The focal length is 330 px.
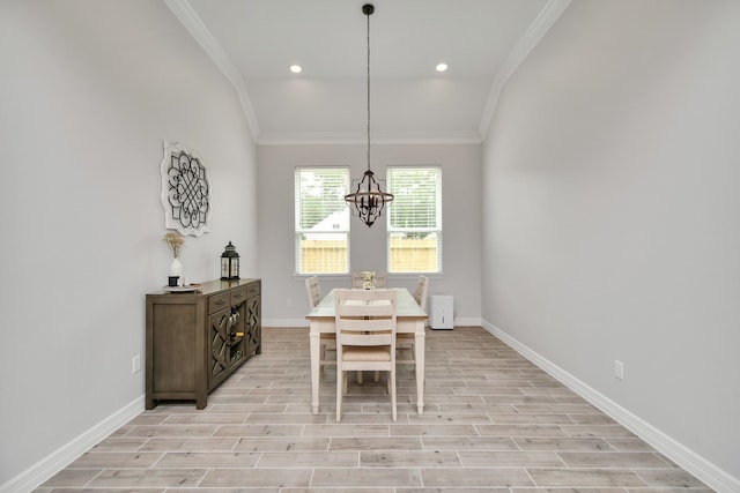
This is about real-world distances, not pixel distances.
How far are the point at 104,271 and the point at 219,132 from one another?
2240 millimetres

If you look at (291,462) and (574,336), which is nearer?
(291,462)

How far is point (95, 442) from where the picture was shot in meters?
2.07

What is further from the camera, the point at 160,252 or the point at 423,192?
the point at 423,192

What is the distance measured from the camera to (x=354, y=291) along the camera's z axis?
232 centimetres

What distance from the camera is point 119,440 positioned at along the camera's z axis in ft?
6.98

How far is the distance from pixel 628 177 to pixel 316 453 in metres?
2.68

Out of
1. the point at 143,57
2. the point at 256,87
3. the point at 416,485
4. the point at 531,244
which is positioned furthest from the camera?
the point at 256,87

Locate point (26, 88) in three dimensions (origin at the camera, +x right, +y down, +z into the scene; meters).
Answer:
(-1.73, -0.80, 1.68)

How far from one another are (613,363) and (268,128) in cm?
497

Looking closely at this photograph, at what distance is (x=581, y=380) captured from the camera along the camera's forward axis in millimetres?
2736

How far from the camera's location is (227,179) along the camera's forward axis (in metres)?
4.06

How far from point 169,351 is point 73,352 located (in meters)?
0.66

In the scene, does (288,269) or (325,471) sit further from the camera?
(288,269)

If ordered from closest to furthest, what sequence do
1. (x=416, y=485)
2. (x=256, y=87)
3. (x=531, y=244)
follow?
(x=416, y=485) < (x=531, y=244) < (x=256, y=87)

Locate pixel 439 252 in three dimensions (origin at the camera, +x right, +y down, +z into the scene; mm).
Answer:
(1103, 91, 5250)

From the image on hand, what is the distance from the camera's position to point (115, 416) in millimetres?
2236

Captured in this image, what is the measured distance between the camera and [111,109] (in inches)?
88.4

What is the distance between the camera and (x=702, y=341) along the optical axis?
1.76 metres

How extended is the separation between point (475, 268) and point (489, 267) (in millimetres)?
376

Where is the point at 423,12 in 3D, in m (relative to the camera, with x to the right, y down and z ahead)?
(0.52, -2.26, 3.21)

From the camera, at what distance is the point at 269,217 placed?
17.1 feet

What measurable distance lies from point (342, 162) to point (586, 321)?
3.83m
